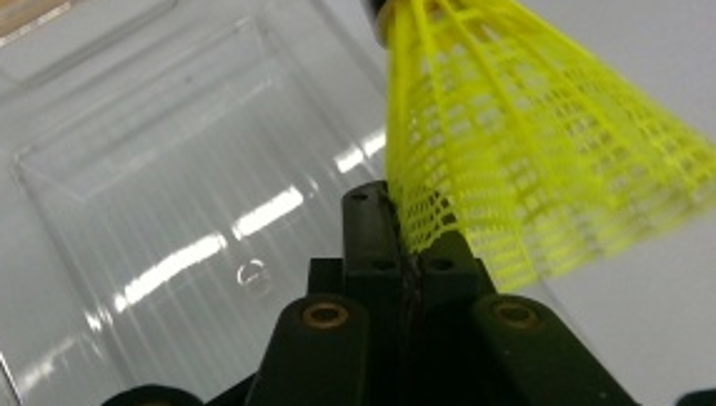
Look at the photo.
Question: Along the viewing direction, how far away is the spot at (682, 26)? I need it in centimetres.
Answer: Roughly 28.3 cm.

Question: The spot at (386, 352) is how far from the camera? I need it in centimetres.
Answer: Its depth is about 8.2 cm.

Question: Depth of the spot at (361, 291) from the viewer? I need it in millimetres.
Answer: The depth is 82 mm.

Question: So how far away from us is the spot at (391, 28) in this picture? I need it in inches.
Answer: Depth: 4.3 in.

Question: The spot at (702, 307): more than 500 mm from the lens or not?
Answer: No.

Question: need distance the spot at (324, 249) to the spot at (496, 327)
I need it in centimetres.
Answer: 18.2 cm or so.

